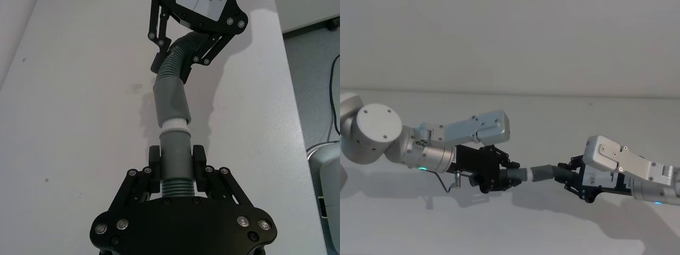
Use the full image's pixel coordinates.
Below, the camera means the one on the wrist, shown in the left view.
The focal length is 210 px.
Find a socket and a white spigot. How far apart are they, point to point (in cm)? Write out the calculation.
Socket: pixel (172, 99), depth ≈ 17.1 cm
White spigot: pixel (175, 126), depth ≈ 16.5 cm
Difference across the image ≈ 2.2 cm
Depth difference = 17.1 - 16.5 = 0.6 cm
Straight-line distance = sqrt(difference across the image^2 + depth difference^2) = sqrt(2.2^2 + 0.6^2) = 2.3 cm
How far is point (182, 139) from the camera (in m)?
0.16
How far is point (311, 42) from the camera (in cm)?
106.0
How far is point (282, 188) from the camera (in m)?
0.22
